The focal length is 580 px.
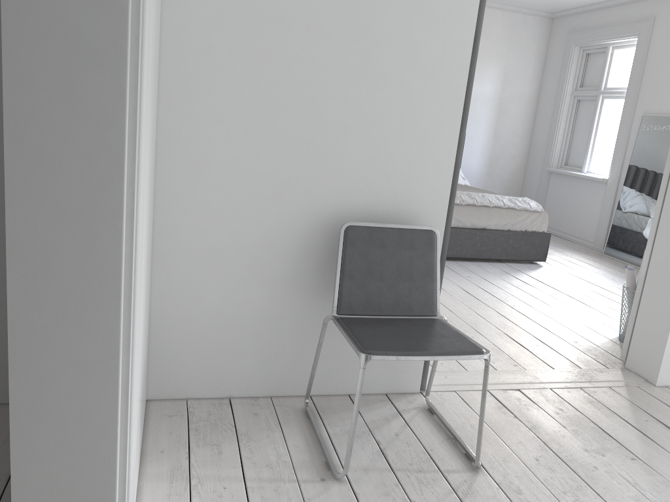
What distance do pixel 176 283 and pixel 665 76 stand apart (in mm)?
5697

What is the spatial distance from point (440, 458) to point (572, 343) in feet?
5.73

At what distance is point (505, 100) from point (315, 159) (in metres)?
6.26

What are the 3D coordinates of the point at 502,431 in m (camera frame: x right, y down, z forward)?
(0.69, 0.75, 2.40)

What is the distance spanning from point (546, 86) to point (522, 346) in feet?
17.9

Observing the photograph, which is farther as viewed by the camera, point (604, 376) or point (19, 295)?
point (604, 376)

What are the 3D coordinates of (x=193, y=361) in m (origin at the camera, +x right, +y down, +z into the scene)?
(-0.57, 0.45, 2.35)

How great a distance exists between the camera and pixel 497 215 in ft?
17.4

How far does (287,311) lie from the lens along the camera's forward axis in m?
2.40

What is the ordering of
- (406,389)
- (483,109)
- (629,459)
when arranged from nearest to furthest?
(629,459), (406,389), (483,109)

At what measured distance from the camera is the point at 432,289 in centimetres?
235

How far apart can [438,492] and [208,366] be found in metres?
1.02

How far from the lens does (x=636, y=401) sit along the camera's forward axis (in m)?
2.83

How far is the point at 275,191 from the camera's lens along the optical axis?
2.26 m

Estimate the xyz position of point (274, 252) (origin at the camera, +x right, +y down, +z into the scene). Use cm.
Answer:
(-24, 1, 232)

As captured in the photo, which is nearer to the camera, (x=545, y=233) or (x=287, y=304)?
(x=287, y=304)

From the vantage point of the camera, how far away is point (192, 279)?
2265 mm

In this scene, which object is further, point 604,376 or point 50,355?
point 604,376

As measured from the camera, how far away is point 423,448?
86.9 inches

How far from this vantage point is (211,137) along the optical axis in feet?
7.06

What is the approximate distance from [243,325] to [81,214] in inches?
51.0

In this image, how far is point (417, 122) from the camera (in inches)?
92.2

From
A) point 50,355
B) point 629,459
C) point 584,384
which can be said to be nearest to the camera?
point 50,355
